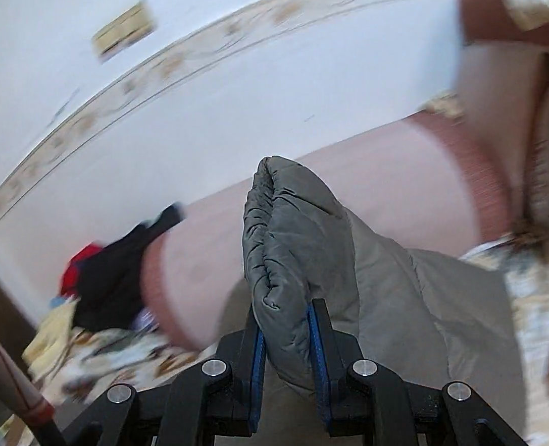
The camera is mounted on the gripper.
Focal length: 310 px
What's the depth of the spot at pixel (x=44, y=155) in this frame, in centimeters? Around 76 cm
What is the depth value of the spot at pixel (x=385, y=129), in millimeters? Around 671 mm
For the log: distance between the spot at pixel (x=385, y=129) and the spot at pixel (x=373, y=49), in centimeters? Around 20 cm
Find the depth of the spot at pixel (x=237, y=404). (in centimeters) Around 7 cm
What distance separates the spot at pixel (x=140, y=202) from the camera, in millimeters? Around 838 mm
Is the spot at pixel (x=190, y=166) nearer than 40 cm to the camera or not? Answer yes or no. No
